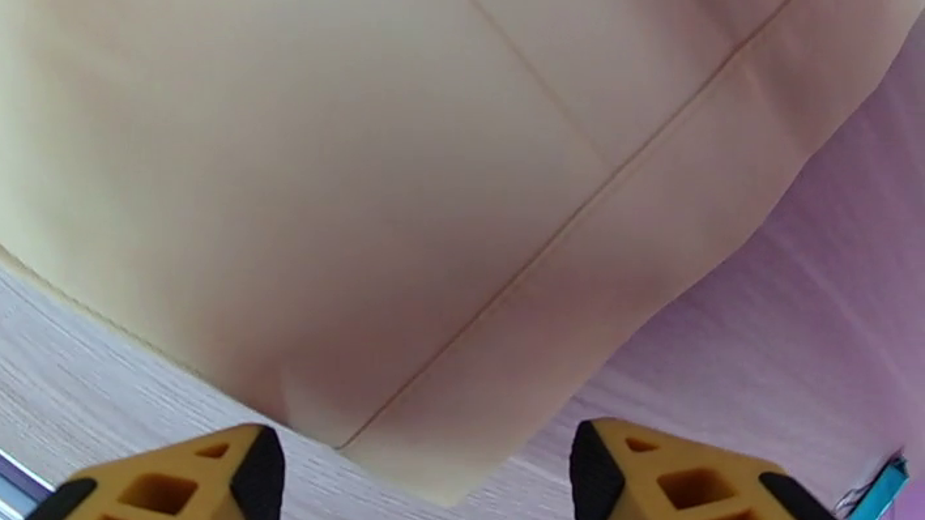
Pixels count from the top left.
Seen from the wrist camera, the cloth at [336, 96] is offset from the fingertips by 1.7 centimetres to the left.
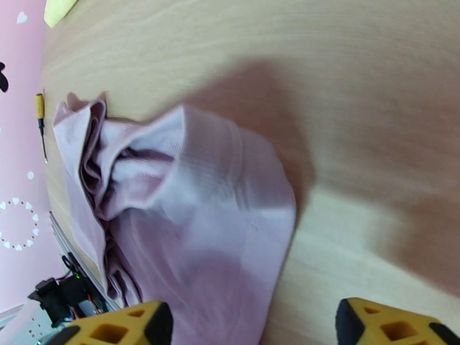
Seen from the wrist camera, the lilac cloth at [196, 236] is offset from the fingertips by 3.8 centimetres to the left.
